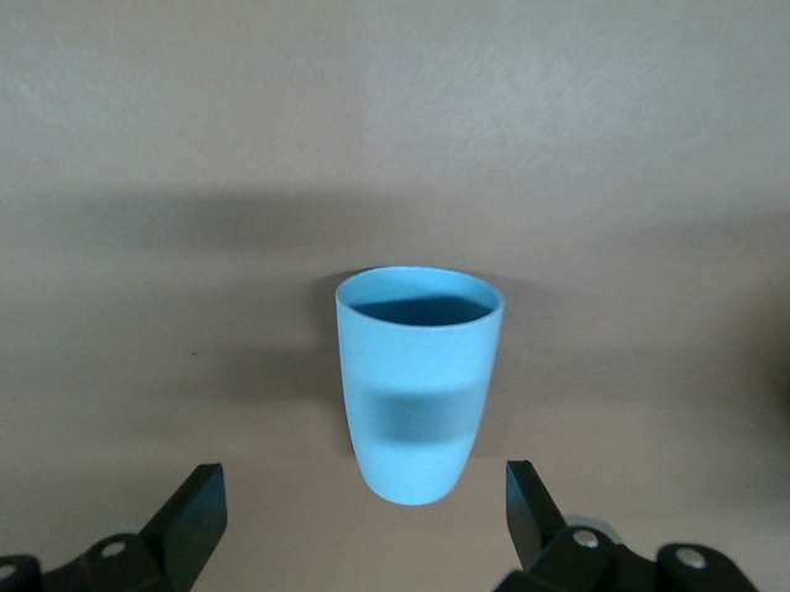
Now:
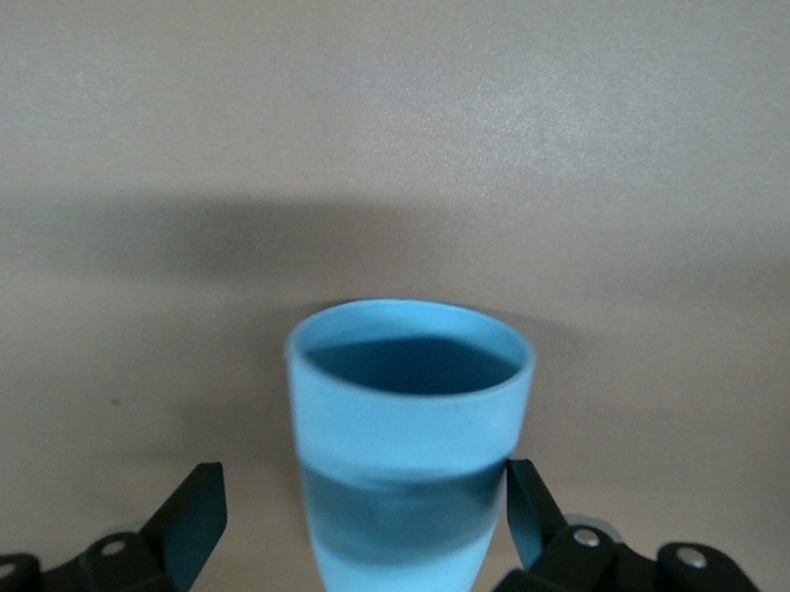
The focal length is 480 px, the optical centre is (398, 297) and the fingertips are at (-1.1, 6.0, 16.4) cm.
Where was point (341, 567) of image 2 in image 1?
[374, 445]
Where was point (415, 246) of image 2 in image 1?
[415, 224]
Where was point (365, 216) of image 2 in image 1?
[375, 203]
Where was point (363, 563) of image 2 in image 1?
[389, 441]
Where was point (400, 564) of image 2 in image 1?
[414, 444]
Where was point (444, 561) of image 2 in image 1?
[449, 440]
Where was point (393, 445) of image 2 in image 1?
[409, 359]
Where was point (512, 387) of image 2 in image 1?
[487, 321]
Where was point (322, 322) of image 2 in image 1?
[354, 285]
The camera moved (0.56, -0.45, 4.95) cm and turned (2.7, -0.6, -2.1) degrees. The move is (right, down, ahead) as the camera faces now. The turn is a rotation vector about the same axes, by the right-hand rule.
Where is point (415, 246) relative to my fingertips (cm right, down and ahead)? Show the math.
Match in image 1: (415, 224)
Lens distortion: small
Without the rotation = (415, 224) rotated by (-2.7, 0.6, 2.1) degrees = (422, 248)
Parallax in x = 422 − 415 = 7 px, too small to triangulate
Estimated depth ≈ 18.3 cm
Right of the camera = (x − centre x) × depth / focal length = (415 − 398) × 18.3 / 480 = 0.6 cm
Down from the camera = (y − centre y) × depth / focal length = (246 − 297) × 18.3 / 480 = -1.9 cm
Offset = (right, down, depth) − fingertips = (0.6, -1.9, 18.3) − (-1.1, 6.0, 16.4) = (1.7, -7.9, 1.9) cm
Would the fingertips close on that exact spot? no
